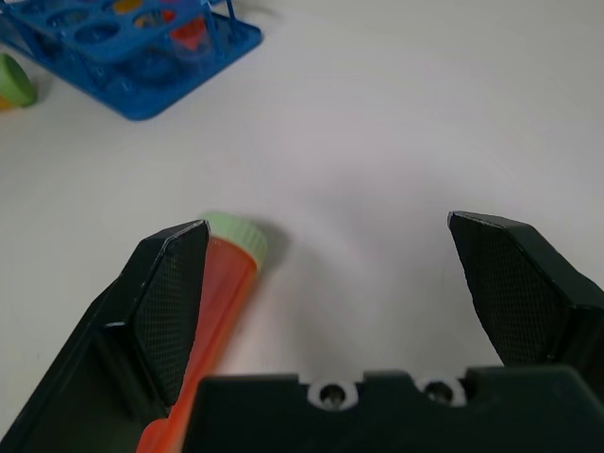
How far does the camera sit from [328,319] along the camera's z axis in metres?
0.149

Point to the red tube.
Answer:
(212, 293)

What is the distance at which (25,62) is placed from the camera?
0.954 feet

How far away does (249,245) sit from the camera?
16.3cm

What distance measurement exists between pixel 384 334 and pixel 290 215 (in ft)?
0.229

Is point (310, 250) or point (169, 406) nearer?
point (169, 406)

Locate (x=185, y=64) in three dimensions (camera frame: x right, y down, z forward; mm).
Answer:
(-78, -113, 259)

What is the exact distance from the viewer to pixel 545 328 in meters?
0.064

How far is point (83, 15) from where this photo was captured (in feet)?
0.811

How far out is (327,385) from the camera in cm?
5.3

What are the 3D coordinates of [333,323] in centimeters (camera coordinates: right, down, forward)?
(1.4, 3.9, 14.8)

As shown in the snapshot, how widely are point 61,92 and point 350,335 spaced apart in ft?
0.852

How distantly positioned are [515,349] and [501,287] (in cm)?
1.2

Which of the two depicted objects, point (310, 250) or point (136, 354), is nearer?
point (136, 354)

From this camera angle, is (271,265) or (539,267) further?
(271,265)

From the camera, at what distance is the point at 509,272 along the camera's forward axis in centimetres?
7.4

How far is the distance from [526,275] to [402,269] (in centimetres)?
8.7

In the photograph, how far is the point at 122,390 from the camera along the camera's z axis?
0.062 m
